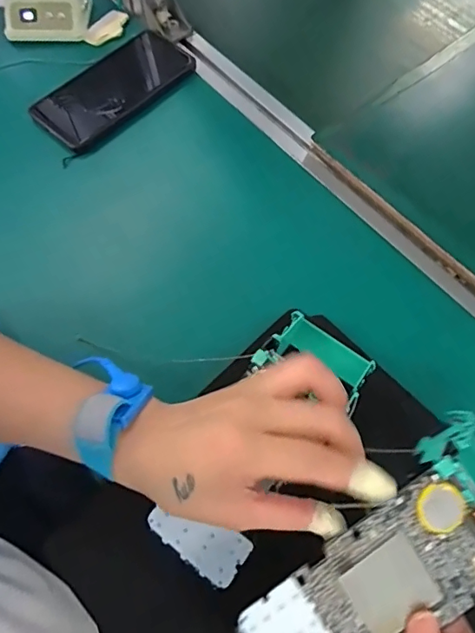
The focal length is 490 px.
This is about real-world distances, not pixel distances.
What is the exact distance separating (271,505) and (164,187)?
1.241 ft

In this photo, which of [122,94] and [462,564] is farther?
[122,94]

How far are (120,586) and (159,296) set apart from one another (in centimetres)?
32.1

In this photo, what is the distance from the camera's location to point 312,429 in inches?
9.52

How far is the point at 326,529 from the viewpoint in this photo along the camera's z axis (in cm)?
26.0

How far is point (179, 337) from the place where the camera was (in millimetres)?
603

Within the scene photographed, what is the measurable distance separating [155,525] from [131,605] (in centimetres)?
5.0

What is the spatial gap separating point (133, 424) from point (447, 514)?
0.569 ft

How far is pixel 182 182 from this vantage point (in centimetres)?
53.9

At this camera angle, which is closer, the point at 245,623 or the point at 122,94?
the point at 245,623

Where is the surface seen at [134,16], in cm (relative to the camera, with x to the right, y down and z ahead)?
(-11.4, -33.6, 53.3)

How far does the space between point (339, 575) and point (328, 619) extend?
0.022 meters

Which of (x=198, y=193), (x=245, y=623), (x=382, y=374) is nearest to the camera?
(x=245, y=623)

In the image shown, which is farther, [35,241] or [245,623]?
[35,241]

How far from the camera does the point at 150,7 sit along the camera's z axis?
0.513 m

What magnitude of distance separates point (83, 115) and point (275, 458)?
617 mm

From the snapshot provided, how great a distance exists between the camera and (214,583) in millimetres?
322

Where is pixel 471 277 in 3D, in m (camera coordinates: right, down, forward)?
(0.202, -0.035, 0.407)

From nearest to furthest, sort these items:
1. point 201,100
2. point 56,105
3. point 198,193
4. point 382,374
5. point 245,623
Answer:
point 245,623
point 382,374
point 201,100
point 198,193
point 56,105

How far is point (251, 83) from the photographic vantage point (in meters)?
0.527

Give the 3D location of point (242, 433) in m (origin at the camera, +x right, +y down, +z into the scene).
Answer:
(0.003, 0.055, 0.243)

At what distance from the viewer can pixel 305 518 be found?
0.261 m

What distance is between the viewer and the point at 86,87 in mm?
637
